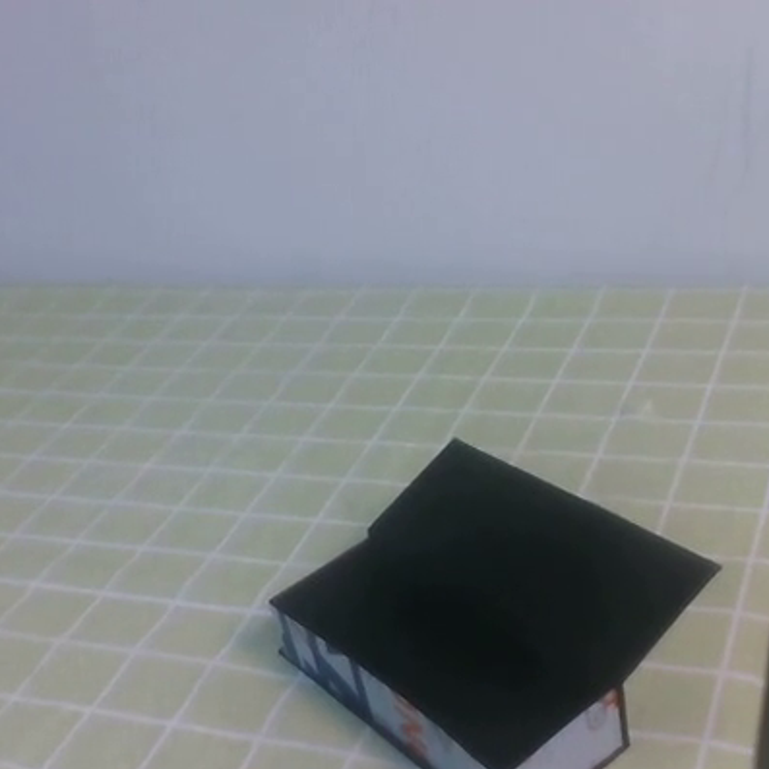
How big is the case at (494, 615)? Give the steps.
True size ≈ 13.8 cm
Edges: (392, 743), (587, 502)
Apparent size = √((587 - 392)² + (743 - 502)²) = 310 px
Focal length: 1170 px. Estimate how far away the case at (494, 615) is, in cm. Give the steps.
Distance from the camera = focal length · true size / apparent size = 1170 · 13.8 / 310 = 52.1 cm
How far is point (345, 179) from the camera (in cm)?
87.5
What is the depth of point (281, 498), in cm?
68.1
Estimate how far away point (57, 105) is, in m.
0.928
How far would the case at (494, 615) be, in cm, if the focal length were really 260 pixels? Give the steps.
Distance from the camera = focal length · true size / apparent size = 260 · 13.8 / 310 = 11.6 cm
